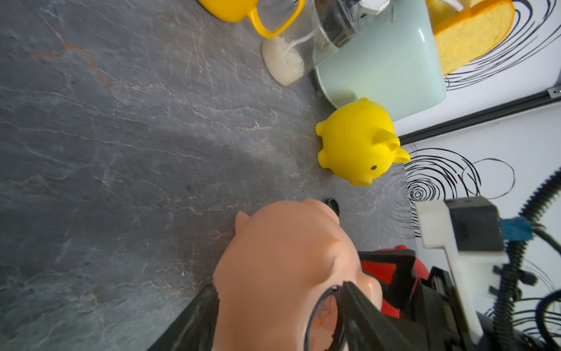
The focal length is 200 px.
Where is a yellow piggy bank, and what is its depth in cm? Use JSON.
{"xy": [359, 152], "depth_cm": 26.4}
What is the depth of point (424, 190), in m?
0.723
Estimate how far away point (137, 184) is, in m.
0.138
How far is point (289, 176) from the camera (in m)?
0.257
